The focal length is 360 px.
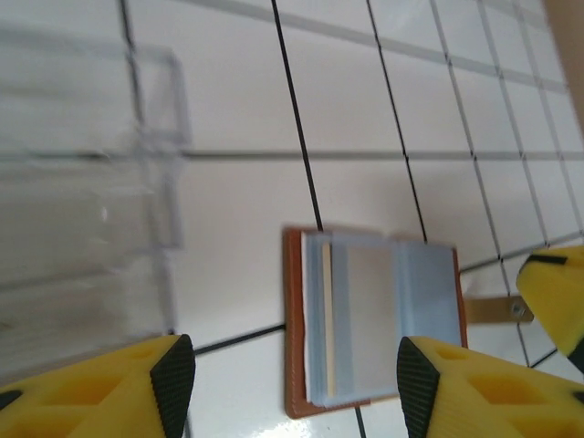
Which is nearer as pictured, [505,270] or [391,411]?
[391,411]

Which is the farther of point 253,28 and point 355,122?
point 355,122

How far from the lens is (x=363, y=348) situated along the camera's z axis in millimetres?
215

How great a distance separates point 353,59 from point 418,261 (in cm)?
16.2

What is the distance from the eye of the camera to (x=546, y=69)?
0.489m

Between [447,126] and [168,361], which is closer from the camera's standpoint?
[168,361]

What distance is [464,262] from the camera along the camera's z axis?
11.88 inches

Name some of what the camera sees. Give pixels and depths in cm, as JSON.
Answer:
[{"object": "holder", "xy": [380, 319], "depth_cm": 22.5}]

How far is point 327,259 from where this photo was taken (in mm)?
219

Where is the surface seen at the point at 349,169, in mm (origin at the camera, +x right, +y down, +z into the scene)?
(42, -36, 254)

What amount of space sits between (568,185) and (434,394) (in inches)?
19.85

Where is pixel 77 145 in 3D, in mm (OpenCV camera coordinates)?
(-98, -35, 165)

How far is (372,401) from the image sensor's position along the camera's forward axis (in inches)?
8.43

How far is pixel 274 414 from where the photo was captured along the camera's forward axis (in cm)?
18.8

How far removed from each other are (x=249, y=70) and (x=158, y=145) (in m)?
0.081

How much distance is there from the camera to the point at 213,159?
0.200 meters

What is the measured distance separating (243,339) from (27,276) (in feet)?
0.331

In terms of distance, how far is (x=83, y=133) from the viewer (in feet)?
0.550
